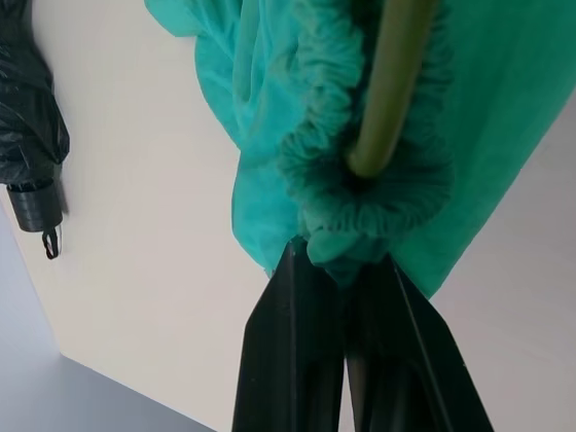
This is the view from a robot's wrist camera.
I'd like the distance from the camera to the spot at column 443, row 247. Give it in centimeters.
10.6 centimeters

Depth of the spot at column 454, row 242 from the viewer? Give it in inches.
4.2 inches

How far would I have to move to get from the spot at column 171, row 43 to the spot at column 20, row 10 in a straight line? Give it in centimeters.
14.9 centimeters

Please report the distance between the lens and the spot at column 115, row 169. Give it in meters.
0.350 meters

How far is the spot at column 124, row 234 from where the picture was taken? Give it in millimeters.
379 millimeters

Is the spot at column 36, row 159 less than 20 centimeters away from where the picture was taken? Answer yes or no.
no

